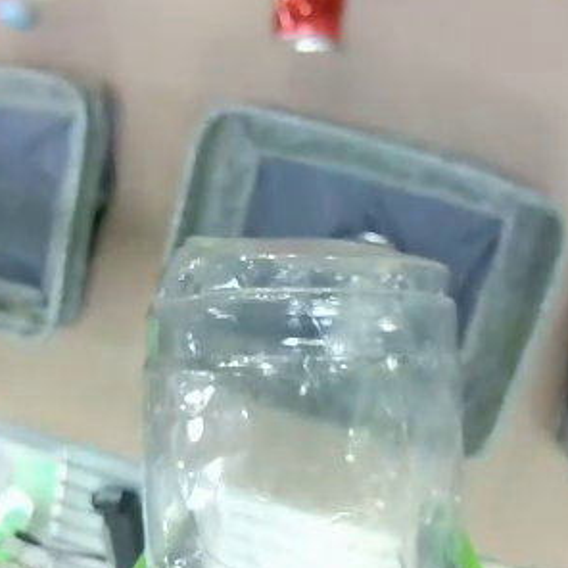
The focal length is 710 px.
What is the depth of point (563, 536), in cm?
63.6
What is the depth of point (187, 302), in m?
0.119
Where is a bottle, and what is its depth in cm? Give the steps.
Pixel: (302, 503)
Edges: (144, 510), (457, 514)
Span in the image = √((457 − 144)² + (514 − 510)²) = 313 px
Actual span ≈ 5.3 cm
Depth = focal length × actual span ÷ span in the image = 710 × 5.3 ÷ 313 = 12.0 cm
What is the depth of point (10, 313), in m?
0.601
